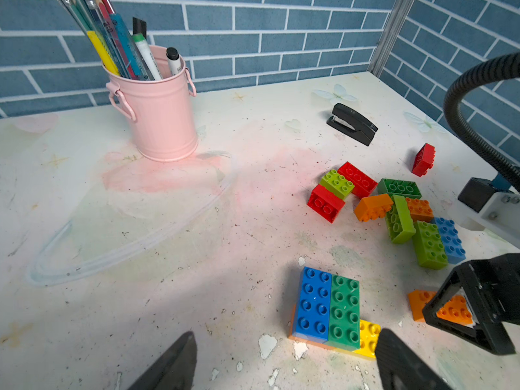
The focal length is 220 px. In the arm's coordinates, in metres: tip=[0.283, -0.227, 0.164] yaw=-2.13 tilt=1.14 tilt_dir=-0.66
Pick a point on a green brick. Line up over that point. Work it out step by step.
Green brick: pixel (344, 336)
Spot straight below the gripper: (256, 364)
Offset right in the image ≈ 0.080 m
Offset up in the image ≈ 0.018 m
Image right, in the arm's axes = (cos(yaw), sin(yaw)) = (cos(-2.13), sin(-2.13)) = (-0.531, -0.848)
Image up, in the arm's axes = (-sin(yaw), cos(yaw)) = (0.848, -0.531)
Move = offset right × image right + offset up × image up = 0.080 × (-0.531, -0.848) + 0.018 × (0.848, -0.531) = (-0.027, -0.077) m
New position = tip + move = (0.283, -0.227) + (-0.027, -0.077) = (0.256, -0.304) m
Distance to move = √((-0.027)² + (-0.077)²) = 0.082 m
Already lined up (within 0.02 m)? 0.082 ≥ 0.02, so no
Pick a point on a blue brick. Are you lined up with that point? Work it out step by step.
Blue brick: pixel (309, 327)
Spot straight below the gripper: (256, 364)
Offset right in the image ≈ 0.045 m
Offset up in the image ≈ 0.025 m
Image right, in the arm's axes = (cos(yaw), sin(yaw)) = (cos(-2.13), sin(-2.13)) = (-0.531, -0.848)
Image up, in the arm's axes = (-sin(yaw), cos(yaw)) = (0.848, -0.531)
Move = offset right × image right + offset up × image up = 0.045 × (-0.531, -0.848) + 0.025 × (0.848, -0.531) = (-0.003, -0.051) m
New position = tip + move = (0.283, -0.227) + (-0.003, -0.051) = (0.280, -0.278) m
Distance to move = √((-0.003)² + (-0.051)²) = 0.051 m
Lined up (within 0.02 m)? 0.051 ≥ 0.02, so no
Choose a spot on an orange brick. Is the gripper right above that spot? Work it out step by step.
Orange brick: pixel (372, 207)
Spot straight below the gripper: (256, 364)
Offset right in the image ≈ 0.153 m
Offset up in the image ≈ 0.177 m
Image right, in the arm's axes = (cos(yaw), sin(yaw)) = (cos(-2.13), sin(-2.13)) = (-0.531, -0.848)
Image up, in the arm's axes = (-sin(yaw), cos(yaw)) = (0.848, -0.531)
Move = offset right × image right + offset up × image up = 0.153 × (-0.531, -0.848) + 0.177 × (0.848, -0.531) = (0.069, -0.224) m
New position = tip + move = (0.283, -0.227) + (0.069, -0.224) = (0.352, -0.451) m
Distance to move = √(0.069² + (-0.224)²) = 0.234 m
Lined up (within 0.02 m)? 0.234 ≥ 0.02, so no
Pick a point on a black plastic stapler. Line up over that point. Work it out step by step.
Black plastic stapler: pixel (346, 119)
Spot straight below the gripper: (256, 364)
Offset right in the image ≈ 0.153 m
Offset up in the image ≈ 0.392 m
Image right, in the arm's axes = (cos(yaw), sin(yaw)) = (cos(-2.13), sin(-2.13)) = (-0.531, -0.848)
Image up, in the arm's axes = (-sin(yaw), cos(yaw)) = (0.848, -0.531)
Move = offset right × image right + offset up × image up = 0.153 × (-0.531, -0.848) + 0.392 × (0.848, -0.531) = (0.251, -0.338) m
New position = tip + move = (0.283, -0.227) + (0.251, -0.338) = (0.534, -0.565) m
Distance to move = √(0.251² + (-0.338)²) = 0.421 m
Already lined up (within 0.02 m)? 0.421 ≥ 0.02, so no
